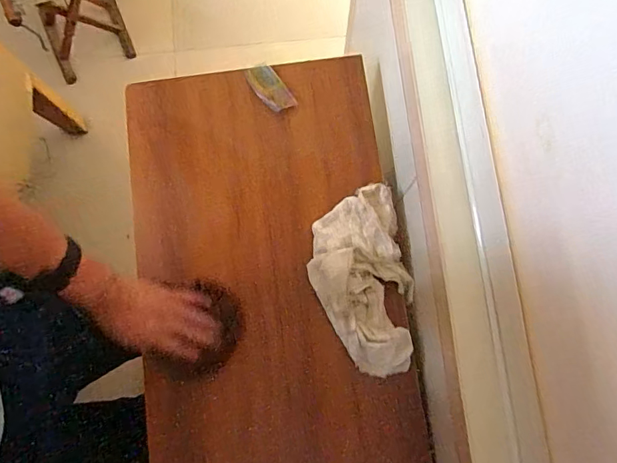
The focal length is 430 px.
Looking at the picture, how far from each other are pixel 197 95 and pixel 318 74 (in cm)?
20.0

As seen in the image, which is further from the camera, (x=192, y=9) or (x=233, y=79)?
(x=192, y=9)

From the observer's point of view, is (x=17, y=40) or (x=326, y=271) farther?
(x=17, y=40)

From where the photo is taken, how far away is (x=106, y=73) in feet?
4.865

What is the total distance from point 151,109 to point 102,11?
1.055m

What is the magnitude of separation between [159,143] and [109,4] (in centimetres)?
111.9

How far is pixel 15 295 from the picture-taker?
0.506m

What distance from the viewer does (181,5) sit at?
1.560 metres

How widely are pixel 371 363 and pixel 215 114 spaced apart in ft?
1.516

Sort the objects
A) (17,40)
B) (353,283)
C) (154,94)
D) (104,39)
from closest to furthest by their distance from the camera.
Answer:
(353,283), (154,94), (17,40), (104,39)

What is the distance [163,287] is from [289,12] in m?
1.277

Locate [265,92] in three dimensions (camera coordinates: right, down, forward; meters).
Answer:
(-0.069, -0.224, 0.711)

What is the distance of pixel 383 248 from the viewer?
638 mm

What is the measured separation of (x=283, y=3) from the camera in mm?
1569

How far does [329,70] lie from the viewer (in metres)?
0.712

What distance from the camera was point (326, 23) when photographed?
60.35 inches

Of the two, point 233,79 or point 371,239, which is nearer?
point 371,239

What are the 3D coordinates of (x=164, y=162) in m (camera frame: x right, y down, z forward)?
(-0.229, -0.109, 0.697)

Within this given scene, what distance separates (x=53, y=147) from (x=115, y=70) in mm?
330

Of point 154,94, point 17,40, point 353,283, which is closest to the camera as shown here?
point 353,283

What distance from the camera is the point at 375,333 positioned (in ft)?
1.971

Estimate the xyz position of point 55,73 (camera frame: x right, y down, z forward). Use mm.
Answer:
(-804, -500, 1411)

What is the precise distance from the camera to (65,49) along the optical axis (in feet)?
4.580
